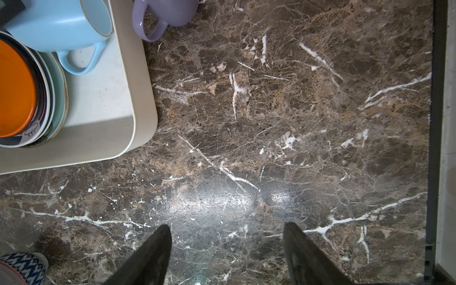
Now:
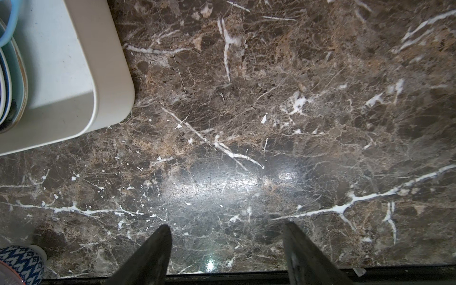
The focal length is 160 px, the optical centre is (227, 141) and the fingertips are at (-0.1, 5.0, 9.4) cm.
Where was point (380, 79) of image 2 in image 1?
[351, 128]
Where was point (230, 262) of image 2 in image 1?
[226, 276]
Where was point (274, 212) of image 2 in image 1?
[267, 230]
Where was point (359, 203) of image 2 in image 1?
[338, 225]
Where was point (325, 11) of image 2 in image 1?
[310, 76]
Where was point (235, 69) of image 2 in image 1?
[241, 110]
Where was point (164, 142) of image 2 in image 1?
[177, 164]
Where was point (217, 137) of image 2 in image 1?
[223, 163]
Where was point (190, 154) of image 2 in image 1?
[198, 175]
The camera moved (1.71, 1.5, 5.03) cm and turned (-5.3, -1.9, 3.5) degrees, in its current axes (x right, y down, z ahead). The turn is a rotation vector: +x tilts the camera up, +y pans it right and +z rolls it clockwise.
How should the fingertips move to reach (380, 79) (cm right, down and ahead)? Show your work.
Same point in image 1: (351, 128)
Lens distortion: small, but non-square pixels can throw off triangulation
Depth by eye ≈ 19.3 cm
Right of the camera ≈ 18.4 cm
Down from the camera ≈ -7.0 cm
Offset = (right, down, depth) - fingertips = (18.4, -7.0, 19.3) - (-0.1, 5.0, 9.4) = (18.5, -12.0, 9.9) cm
Is that point where the fingertips would close? no
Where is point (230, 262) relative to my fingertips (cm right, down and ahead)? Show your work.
Same point in image 1: (226, 276)
Lens distortion: small, but non-square pixels can throw off triangulation
Depth by eye ≈ 29.0 cm
Right of the camera ≈ 0.5 cm
Down from the camera ≈ 20.6 cm
Offset = (right, down, depth) - fingertips = (0.5, 20.6, 29.0) - (-0.1, 5.0, 9.4) = (0.6, 15.6, 19.6) cm
Is that point where the fingertips would close? no
